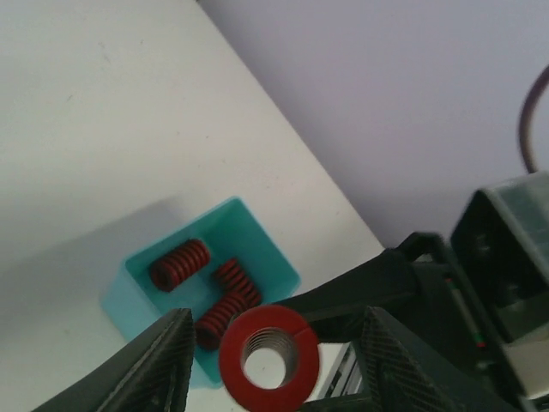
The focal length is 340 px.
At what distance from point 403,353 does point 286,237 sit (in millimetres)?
400

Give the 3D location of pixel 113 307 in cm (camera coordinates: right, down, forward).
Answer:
(-11.9, 7.3, 25.0)

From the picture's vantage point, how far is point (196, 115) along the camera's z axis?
18.66 inches

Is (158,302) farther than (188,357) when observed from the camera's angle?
Yes

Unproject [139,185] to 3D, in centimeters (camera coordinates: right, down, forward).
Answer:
(-13.9, -2.5, 34.8)

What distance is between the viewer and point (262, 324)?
0.11 metres

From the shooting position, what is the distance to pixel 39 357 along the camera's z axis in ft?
0.73

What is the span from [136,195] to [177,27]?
1.224 feet

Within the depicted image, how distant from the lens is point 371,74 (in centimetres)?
58.7

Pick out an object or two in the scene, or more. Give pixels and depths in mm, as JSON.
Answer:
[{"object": "teal bin", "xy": [267, 249], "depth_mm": 334}]

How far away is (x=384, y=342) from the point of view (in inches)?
3.15

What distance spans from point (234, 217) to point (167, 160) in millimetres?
120

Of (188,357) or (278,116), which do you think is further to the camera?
(278,116)

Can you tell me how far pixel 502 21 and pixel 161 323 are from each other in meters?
0.62

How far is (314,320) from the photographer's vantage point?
0.451ft

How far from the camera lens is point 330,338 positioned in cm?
15.9

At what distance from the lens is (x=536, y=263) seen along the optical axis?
90 millimetres

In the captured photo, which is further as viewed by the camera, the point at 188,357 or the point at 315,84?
the point at 315,84
